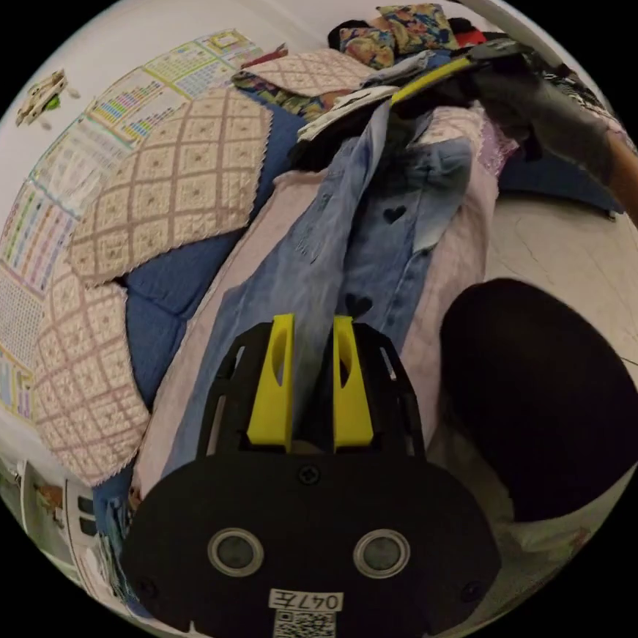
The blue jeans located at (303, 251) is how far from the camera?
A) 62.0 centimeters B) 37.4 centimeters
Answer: B)
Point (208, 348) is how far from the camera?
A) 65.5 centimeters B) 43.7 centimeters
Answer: B)
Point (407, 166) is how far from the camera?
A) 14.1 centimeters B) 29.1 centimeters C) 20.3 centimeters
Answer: B)
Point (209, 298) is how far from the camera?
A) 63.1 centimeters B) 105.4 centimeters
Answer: A)
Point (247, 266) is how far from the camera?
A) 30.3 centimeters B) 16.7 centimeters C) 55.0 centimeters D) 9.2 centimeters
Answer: C)
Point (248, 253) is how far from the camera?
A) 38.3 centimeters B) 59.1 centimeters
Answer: B)
